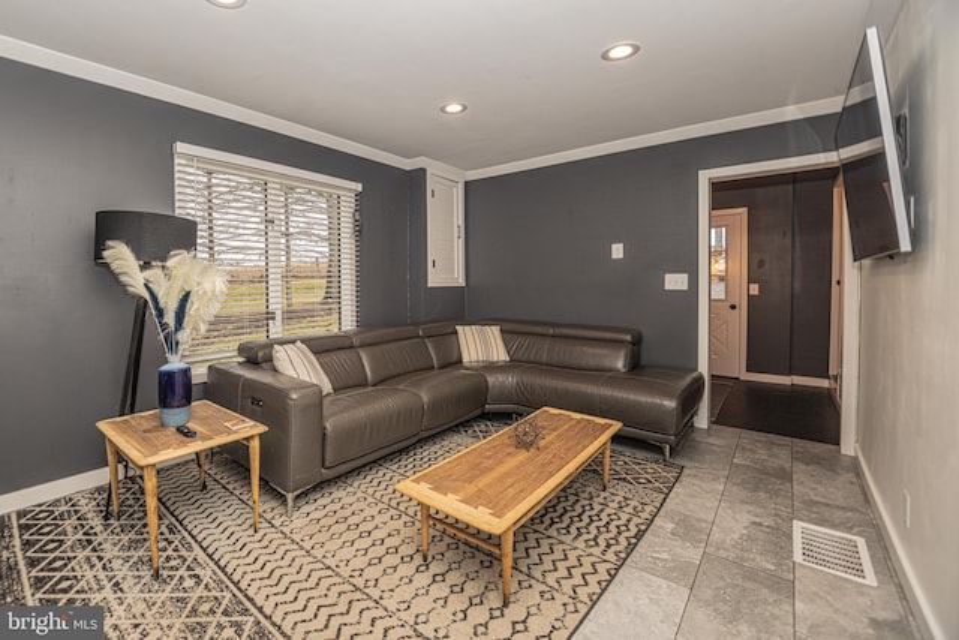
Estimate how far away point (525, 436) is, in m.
2.37
